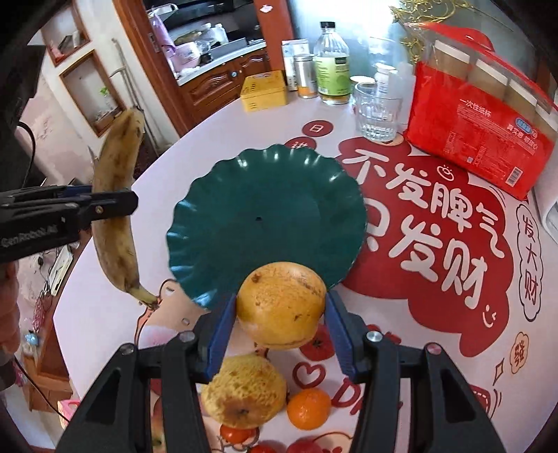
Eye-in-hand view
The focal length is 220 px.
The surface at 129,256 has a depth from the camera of 12.8 cm.
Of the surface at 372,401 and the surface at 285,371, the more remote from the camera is the surface at 285,371.
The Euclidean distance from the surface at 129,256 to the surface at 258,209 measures 16.9 cm.
